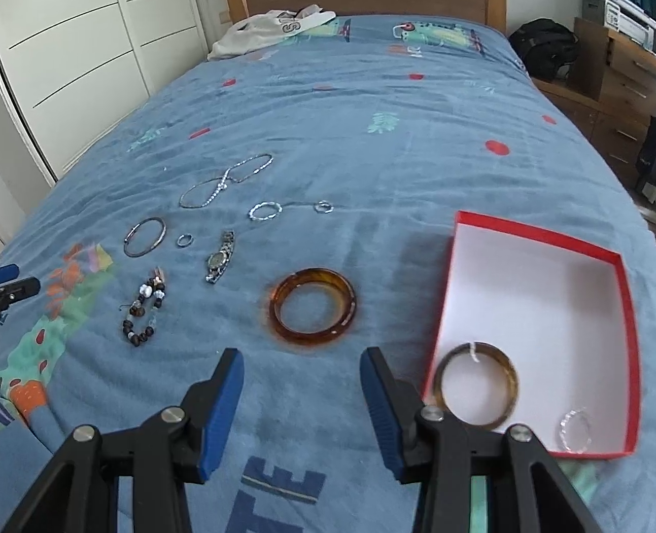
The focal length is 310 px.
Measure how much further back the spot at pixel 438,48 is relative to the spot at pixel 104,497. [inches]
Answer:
34.8
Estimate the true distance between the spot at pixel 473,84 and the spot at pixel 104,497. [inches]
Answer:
36.4
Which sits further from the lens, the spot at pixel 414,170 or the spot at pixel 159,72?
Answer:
spot at pixel 159,72
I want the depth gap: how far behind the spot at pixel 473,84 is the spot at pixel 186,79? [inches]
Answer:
12.4
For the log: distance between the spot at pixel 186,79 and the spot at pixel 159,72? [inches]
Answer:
22.6
